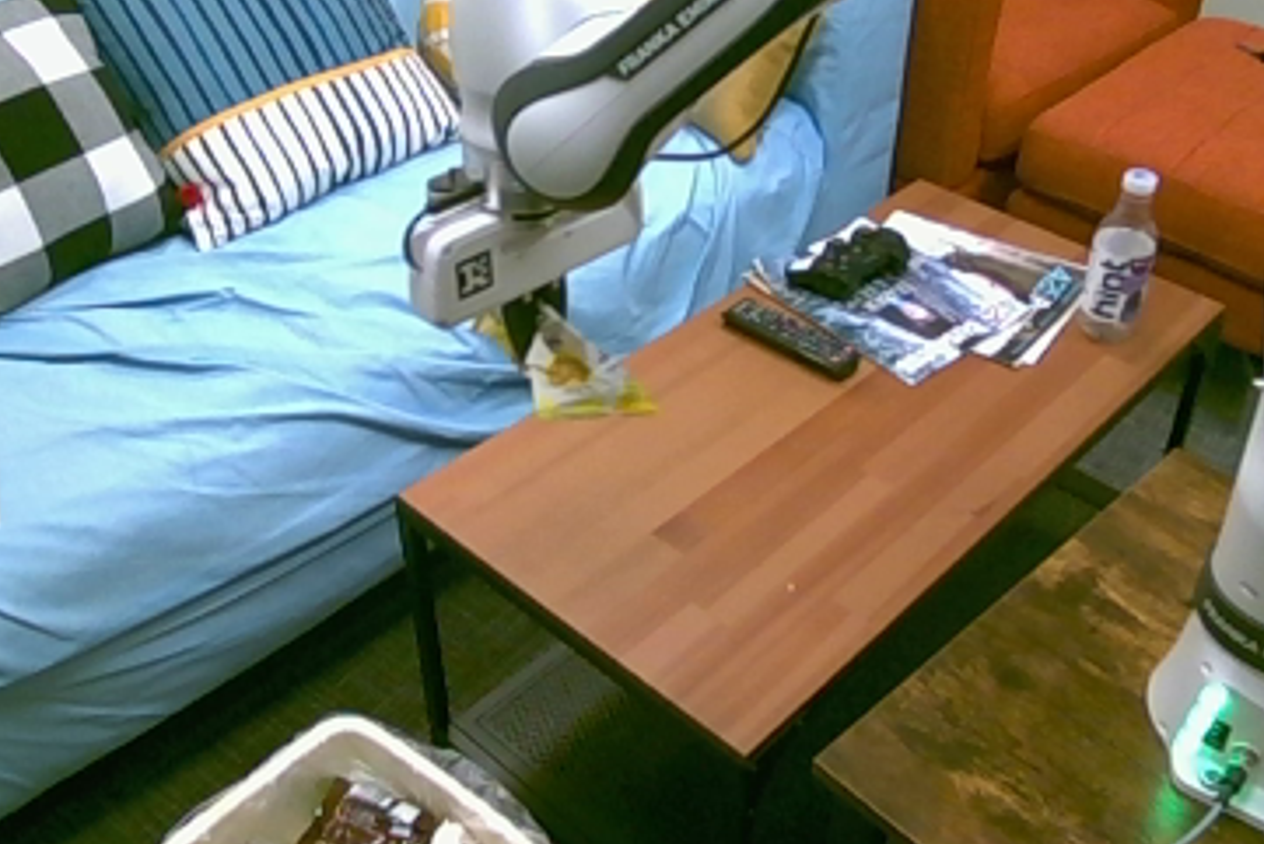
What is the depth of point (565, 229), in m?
1.05
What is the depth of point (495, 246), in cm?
100.6
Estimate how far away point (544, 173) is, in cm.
84.9
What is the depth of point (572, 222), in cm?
105.1
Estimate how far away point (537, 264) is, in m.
1.04
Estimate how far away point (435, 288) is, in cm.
98.0
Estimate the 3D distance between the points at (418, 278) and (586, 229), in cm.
14.2
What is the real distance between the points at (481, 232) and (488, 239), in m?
0.01
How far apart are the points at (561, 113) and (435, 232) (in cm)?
18.5
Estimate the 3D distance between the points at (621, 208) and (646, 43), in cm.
28.8
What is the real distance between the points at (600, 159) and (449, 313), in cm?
21.7
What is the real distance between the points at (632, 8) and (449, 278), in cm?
22.9
